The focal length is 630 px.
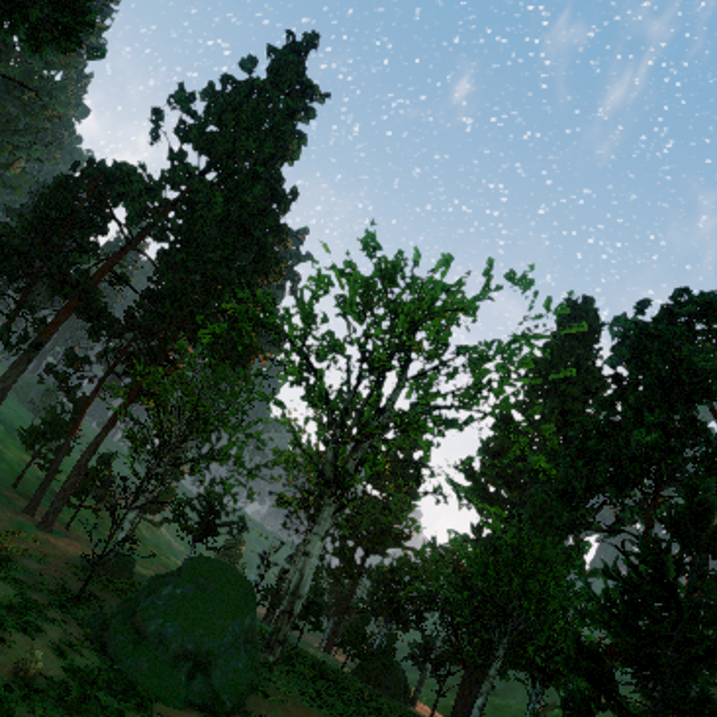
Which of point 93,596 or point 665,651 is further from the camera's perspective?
point 93,596

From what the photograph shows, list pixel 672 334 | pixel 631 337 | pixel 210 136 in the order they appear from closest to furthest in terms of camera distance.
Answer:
pixel 672 334, pixel 210 136, pixel 631 337

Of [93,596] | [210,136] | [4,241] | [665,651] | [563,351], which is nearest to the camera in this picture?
[665,651]

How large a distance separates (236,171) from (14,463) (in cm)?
3145

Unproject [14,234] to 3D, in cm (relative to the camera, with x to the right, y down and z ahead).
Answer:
(-2479, -893, 4251)

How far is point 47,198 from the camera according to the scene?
4340 centimetres

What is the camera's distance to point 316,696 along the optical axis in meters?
26.3

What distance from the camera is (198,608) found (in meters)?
24.4

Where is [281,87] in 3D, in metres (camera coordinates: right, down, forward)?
(-6.52, -21.96, 50.69)

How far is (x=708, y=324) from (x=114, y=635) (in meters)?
29.9

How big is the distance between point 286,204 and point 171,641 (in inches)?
1289

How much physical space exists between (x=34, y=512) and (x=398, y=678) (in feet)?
88.1

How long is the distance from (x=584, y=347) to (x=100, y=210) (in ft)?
153

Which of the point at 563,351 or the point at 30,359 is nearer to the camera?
the point at 30,359

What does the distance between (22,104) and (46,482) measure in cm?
5745

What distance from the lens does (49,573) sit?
2946 cm

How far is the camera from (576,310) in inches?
2581

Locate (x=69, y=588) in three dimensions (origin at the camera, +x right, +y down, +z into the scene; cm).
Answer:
(-1387, 1101, 2836)

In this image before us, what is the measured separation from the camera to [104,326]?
44.1 meters

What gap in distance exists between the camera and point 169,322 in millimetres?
42066

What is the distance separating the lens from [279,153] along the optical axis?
49.1 metres

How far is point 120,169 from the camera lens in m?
46.4

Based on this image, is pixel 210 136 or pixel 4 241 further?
pixel 210 136
